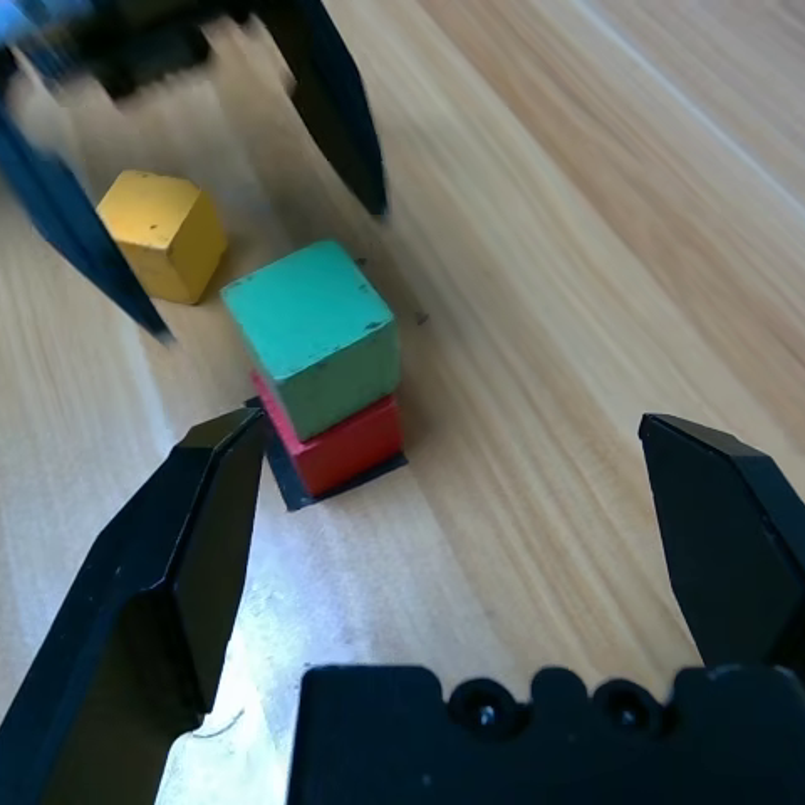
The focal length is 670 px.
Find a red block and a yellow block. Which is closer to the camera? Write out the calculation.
Red block: pixel (349, 443), depth ≈ 23.3 cm
Yellow block: pixel (163, 233), depth ≈ 27.3 cm
Depths: 23.3 < 27.3
Closer to the camera: red block
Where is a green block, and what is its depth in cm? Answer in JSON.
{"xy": [314, 337], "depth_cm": 19.6}
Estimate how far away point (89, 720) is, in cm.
6.7
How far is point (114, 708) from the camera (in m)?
0.072
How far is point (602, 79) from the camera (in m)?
0.373
